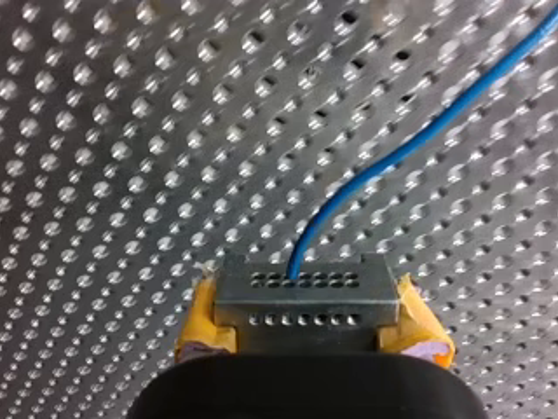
**Give me the range from the camera to the surface at (253, 259). Report lengths in m. No need to be exact. Number only.**
0.30

**What distance is there between the surface at (72, 96) and the surface at (74, 149), in m? No need to be exact. Number only.**
0.03

**Which is closest to the camera between the surface at (550, 364) and the surface at (288, 130)?**
surface at (288, 130)

**Could you work out the distance between the surface at (288, 130) and the surface at (253, 259), in m? No need to be exact. Number only.**
0.08

**Depth reading at the surface at (415, 79), in m? No need to be exact. Number only.**
0.23

**Tell me how far into the scene the surface at (480, 70) sits, measured from the camera. Report lengths in m. No need to be exact. Number only.**
0.22

